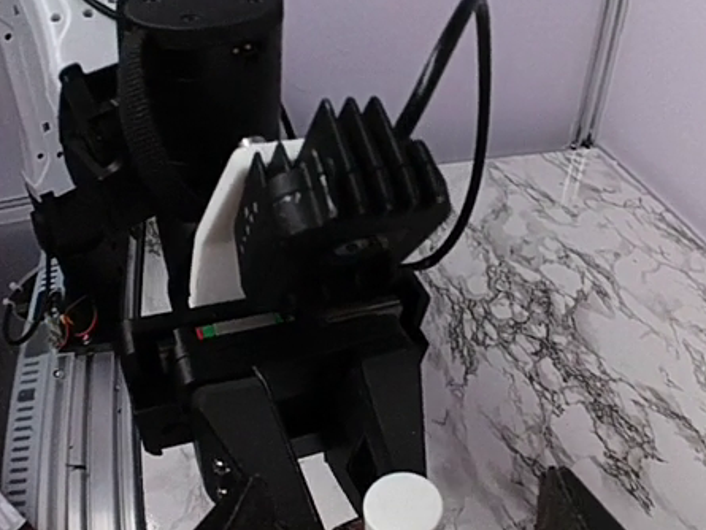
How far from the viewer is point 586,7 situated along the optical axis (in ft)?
2.438

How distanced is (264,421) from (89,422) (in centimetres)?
38.3

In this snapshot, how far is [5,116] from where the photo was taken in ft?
2.015

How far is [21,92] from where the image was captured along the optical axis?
0.382 m

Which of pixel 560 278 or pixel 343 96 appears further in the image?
pixel 343 96

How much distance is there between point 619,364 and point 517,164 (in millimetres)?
384

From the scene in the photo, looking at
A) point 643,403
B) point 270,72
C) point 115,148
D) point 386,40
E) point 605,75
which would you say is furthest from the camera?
point 605,75

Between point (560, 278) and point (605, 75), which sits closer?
point (560, 278)

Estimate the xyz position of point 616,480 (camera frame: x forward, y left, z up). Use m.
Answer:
(0.398, -0.215, -0.184)

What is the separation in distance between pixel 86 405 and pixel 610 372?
19.40 inches

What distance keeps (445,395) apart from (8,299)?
479 mm

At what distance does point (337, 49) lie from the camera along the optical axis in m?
0.692

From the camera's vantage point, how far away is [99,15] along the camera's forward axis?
0.847 feet

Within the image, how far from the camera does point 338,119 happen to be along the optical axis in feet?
0.322

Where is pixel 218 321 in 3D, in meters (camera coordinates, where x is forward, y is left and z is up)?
(0.154, 0.039, -0.016)

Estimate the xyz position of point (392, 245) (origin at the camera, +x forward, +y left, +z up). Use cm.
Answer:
(11.2, -0.8, 0.4)

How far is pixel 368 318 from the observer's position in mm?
165

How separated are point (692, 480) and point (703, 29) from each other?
580 mm

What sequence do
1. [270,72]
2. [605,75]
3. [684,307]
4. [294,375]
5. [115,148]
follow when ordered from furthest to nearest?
1. [605,75]
2. [684,307]
3. [115,148]
4. [270,72]
5. [294,375]

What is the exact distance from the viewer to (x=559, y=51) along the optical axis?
0.784 m

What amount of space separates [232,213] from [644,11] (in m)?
0.822

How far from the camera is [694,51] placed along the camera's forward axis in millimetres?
618

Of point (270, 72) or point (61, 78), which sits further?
point (61, 78)
